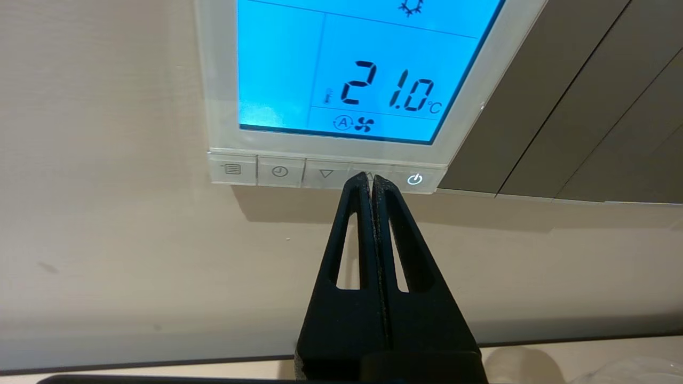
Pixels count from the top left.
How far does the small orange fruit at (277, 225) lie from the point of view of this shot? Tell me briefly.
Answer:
This photo doesn't show any small orange fruit.
How far does the lit power key at (415, 179) lie from the point of view of this shot? Tell me briefly.
Answer:
Estimated at 5.2 in.
